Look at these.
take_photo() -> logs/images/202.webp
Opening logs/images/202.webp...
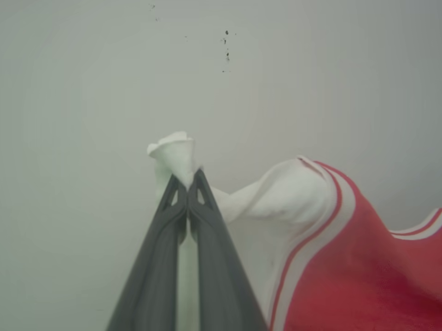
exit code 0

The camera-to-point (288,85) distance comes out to 31.8 cm.
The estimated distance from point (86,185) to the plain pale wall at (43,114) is 10.4 cm.
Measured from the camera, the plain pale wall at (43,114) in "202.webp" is 25.5 cm away.
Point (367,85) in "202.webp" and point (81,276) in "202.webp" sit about 49.6 cm from each other.
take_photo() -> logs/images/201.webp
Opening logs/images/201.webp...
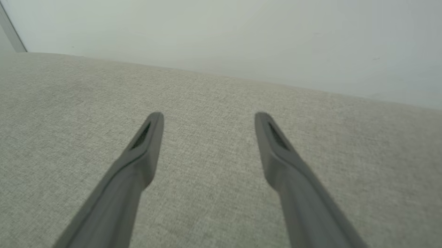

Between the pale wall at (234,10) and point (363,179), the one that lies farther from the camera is the pale wall at (234,10).
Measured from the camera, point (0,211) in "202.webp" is 26.2 cm away.
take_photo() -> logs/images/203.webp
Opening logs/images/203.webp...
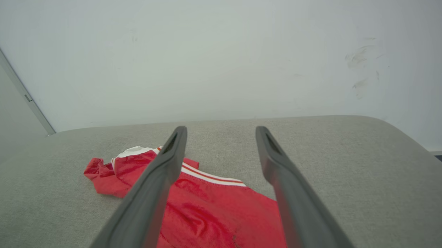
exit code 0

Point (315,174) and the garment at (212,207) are 18.6 cm apart.
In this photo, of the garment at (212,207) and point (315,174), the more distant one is point (315,174).
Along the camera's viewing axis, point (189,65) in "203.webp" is 61.3 cm out.
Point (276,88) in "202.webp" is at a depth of 31.6 cm.
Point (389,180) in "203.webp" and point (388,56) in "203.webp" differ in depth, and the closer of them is point (389,180) in "203.webp".
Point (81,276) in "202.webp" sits 29.8 cm from the camera.
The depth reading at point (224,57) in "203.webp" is 58.7 cm.
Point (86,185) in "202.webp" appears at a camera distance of 27.8 cm.
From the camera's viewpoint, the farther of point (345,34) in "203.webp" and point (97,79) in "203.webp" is point (97,79) in "203.webp".
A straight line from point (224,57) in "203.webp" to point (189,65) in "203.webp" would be 12.8 cm long.
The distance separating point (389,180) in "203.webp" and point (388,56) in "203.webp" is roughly 47.6 cm.
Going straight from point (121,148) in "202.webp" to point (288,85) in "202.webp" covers 24.3 cm.
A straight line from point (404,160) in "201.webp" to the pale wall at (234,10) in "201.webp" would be 34.5 cm long.
